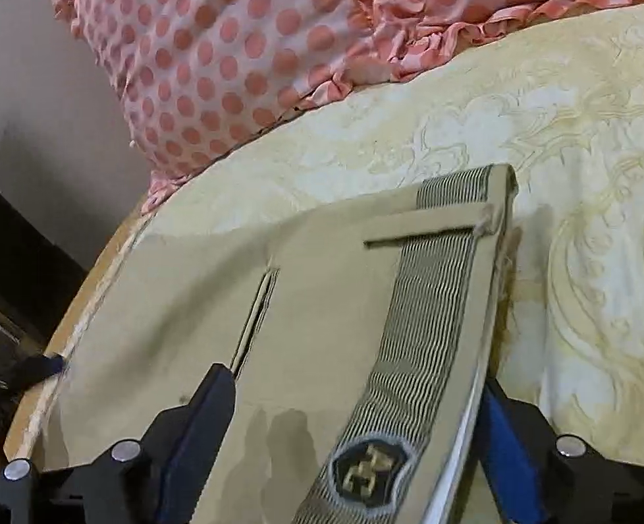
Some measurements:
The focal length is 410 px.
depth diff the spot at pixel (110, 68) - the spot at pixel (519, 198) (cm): 35.9
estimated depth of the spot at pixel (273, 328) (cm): 15.9
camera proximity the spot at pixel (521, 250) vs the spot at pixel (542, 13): spot at pixel (521, 250)
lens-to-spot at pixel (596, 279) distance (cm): 10.5
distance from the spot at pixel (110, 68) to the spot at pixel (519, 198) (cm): 60.3
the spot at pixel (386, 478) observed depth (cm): 8.7
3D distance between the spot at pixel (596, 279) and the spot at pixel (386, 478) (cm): 8.5
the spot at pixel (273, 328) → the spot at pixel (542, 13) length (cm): 30.7
